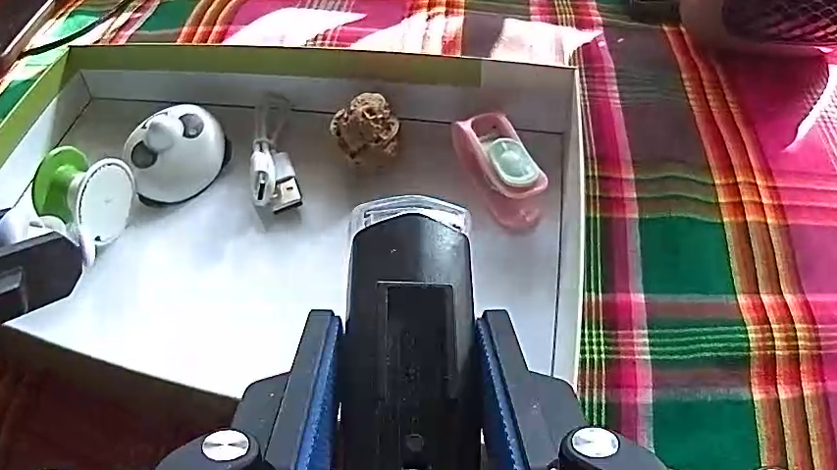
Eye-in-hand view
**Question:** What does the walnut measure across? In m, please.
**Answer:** Approximately 0.024 metres.

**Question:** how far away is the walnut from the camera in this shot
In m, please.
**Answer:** Approximately 0.217 metres.

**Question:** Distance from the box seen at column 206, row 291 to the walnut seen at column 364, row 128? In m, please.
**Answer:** roughly 0.082 metres

